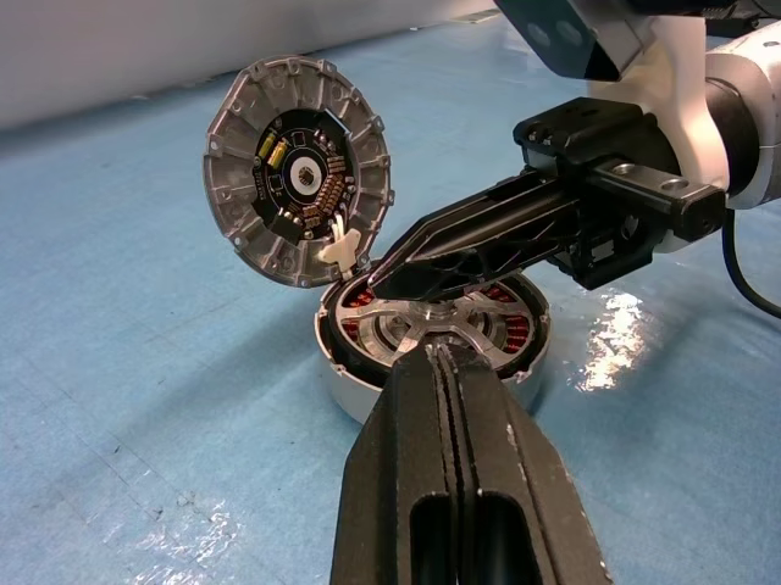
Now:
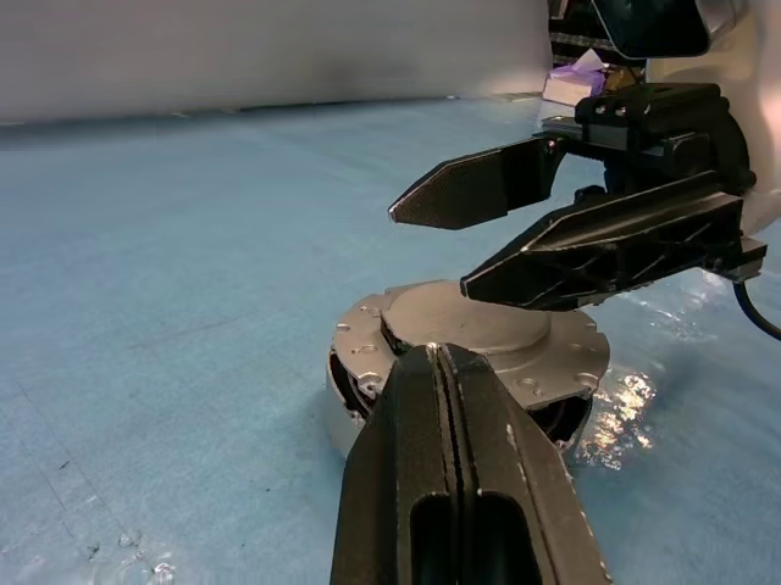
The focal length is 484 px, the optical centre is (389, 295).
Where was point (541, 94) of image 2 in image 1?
hidden
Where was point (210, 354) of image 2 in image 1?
[220, 334]
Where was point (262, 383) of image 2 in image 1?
[271, 353]
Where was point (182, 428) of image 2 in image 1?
[209, 403]
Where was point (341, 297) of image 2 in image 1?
hidden
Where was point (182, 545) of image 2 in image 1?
[229, 497]
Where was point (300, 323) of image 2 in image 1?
[296, 293]
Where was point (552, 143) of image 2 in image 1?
moved
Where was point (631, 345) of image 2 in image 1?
hidden
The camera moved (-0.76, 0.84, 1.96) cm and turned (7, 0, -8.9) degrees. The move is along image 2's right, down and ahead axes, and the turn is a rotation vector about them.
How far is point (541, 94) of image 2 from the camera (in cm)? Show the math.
Same point in image 1: hidden, so can't triangulate
Depth ≈ 97.8 cm
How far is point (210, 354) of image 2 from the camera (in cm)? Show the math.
Same point in image 1: (220, 334)
Lens distortion: small
Without the rotation = (220, 334) rotated by (-7, 0, 8.9) degrees = (209, 367)
Parallax in y = 367 − 354 = 13 px
Pixels from centre = 367 − 295 = 72 px
Depth = (focal length × move down − pixels from centre × move ahead) ÷ parallax = (484 × 0.84 − 72 × 1.96) ÷ 13 = (406.56 − 141.12) ÷ 13 = 265.44 ÷ 13 = 20.4 cm
